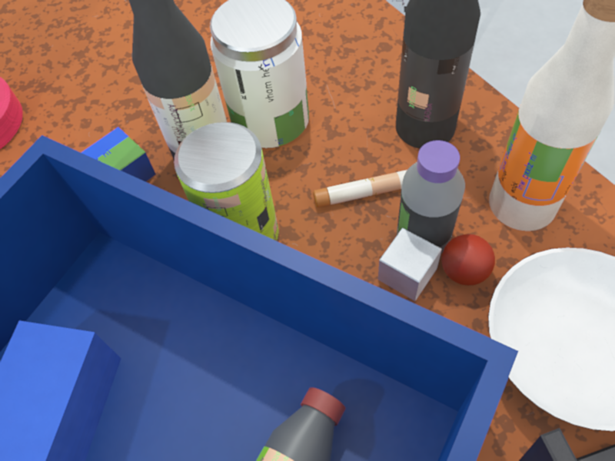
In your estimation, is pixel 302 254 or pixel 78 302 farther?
pixel 78 302

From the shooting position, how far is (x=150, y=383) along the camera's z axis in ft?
1.55

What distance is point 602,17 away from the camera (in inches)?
13.75

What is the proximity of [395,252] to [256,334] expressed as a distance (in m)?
0.13

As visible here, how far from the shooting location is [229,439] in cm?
44.6

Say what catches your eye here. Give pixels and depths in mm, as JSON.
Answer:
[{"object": "can", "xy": [227, 176], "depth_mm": 425}, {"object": "marker", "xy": [358, 189], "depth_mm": 542}, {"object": "block", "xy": [408, 263], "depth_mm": 474}, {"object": "ball", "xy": [468, 260], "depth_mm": 469}]

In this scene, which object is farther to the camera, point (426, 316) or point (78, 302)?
point (78, 302)

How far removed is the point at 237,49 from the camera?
0.49 m

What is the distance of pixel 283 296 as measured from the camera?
1.428 ft

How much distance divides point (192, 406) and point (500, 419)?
235 millimetres

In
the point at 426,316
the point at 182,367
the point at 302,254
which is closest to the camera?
the point at 426,316

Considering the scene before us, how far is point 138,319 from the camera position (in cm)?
50.2

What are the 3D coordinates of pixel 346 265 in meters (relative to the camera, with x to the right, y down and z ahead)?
(0.034, 0.031, 0.519)

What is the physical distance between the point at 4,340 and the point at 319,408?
0.28 meters

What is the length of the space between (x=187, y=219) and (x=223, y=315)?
0.391 ft

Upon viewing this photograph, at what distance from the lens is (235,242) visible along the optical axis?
398mm

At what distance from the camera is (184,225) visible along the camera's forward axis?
42.2 centimetres

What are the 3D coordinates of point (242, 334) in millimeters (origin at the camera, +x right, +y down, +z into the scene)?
(-54, 86, 489)
